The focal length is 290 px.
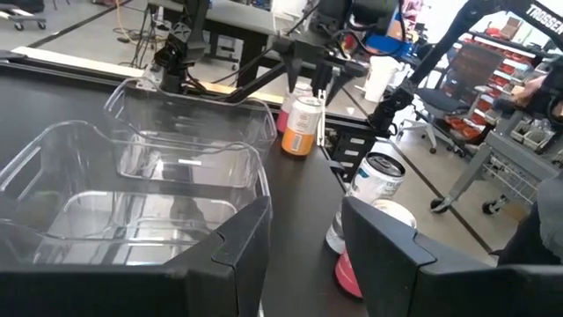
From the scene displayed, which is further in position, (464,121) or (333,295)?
(464,121)

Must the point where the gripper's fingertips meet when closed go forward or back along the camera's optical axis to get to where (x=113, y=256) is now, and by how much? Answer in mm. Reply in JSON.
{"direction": "forward", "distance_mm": 239}

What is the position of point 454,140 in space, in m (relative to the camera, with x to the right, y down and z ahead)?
(2.053, -0.249, 3.411)

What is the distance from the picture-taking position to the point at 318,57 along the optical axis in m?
0.521

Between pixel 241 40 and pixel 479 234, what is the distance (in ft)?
7.055

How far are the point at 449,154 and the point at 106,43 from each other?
14.424ft

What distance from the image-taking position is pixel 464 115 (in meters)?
3.339

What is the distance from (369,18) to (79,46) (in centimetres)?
381.8

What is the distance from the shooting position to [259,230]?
0.077 meters

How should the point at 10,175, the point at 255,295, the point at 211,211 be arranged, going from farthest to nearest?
the point at 211,211, the point at 10,175, the point at 255,295

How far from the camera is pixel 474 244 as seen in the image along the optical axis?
199.8 cm

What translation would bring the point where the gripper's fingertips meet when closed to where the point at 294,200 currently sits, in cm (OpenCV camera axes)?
(1.0, 5.6, 44.1)

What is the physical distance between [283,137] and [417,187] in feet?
7.166

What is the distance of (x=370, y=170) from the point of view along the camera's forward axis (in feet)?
1.185

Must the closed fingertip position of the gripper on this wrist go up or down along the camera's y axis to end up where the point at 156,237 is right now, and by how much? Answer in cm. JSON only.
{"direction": "down", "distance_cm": 8.6}

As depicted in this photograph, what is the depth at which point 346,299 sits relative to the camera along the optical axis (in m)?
0.394

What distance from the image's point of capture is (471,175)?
2051 millimetres

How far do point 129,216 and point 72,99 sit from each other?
0.401 meters

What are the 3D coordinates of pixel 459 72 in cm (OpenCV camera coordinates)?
(212.7, -107.0, 341.9)

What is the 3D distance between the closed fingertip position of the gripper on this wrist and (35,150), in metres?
0.343

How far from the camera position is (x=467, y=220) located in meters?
2.227

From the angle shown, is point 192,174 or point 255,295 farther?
point 192,174

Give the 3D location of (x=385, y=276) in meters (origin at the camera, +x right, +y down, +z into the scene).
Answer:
(0.026, 0.029, 0.073)

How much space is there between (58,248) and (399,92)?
2.720 ft

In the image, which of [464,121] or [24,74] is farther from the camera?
[464,121]

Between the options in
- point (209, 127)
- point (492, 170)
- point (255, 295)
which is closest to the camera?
point (255, 295)

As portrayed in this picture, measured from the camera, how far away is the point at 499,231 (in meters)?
2.210
